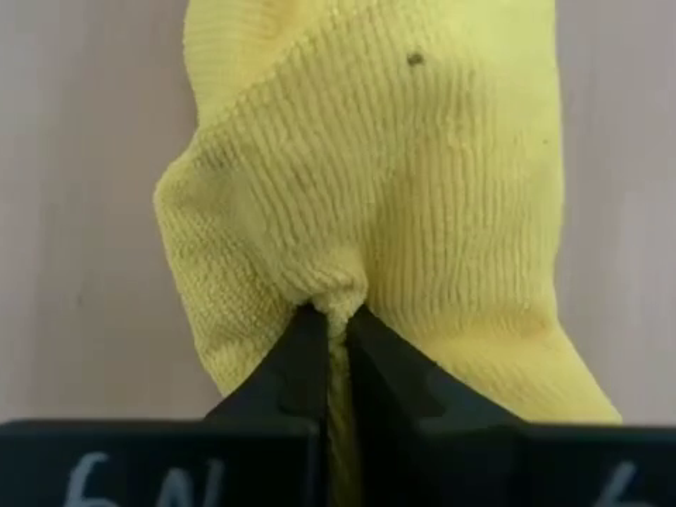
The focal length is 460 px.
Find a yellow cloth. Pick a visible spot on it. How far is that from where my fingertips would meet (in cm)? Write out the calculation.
Where the fingertips would meet: at (331, 333), depth ≈ 10.9 cm
Yellow cloth: at (361, 188), depth ≈ 9.9 cm
Ahead = object depth − fingertip depth = 9.9 − 10.9 = -1.0 cm
Right of the fingertips ≈ 0.6 cm
Down from the fingertips ≈ -3.3 cm
Total distance = √(ahead² + right² + down²) = √((-1.0)² + 0.6² + (-3.3)²) = 3.5 cm
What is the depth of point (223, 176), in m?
0.100
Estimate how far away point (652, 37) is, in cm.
12.8
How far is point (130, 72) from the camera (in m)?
0.122
